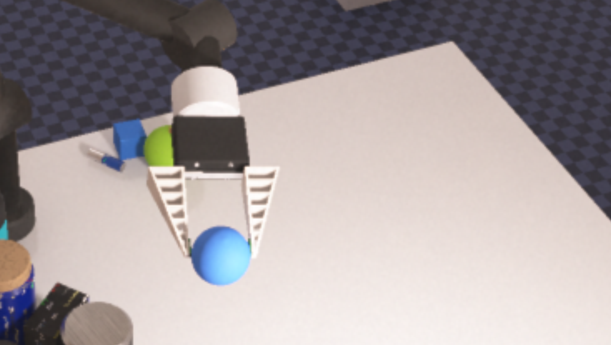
Operator: Please identify which of the point at [373, 224] and the point at [5, 302] is nearest the camera.
A. the point at [373, 224]
B. the point at [5, 302]
Robot: B. the point at [5, 302]
Operator: Please identify which of the point at [112, 210] and the box located at [49, 329] is nearest the camera.
A. the point at [112, 210]
B. the box located at [49, 329]
Robot: B. the box located at [49, 329]
Operator: Please identify which of the point at [606, 200] and the point at [262, 217] is nearest the camera.
A. the point at [262, 217]
B. the point at [606, 200]
Robot: A. the point at [262, 217]
Operator: Give an estimate of the distance between the point at [606, 200] and the box located at [49, 329].
A. 1.0 metres
B. 1.6 metres
Robot: B. 1.6 metres
Operator: How far is the point at [10, 194] from where the picture was taken?
A. 2.8 metres
B. 1.5 metres
Robot: B. 1.5 metres
Operator: Next, the distance between the point at [5, 302] and the point at [10, 194].
A. 0.2 metres
B. 0.3 metres
Robot: A. 0.2 metres
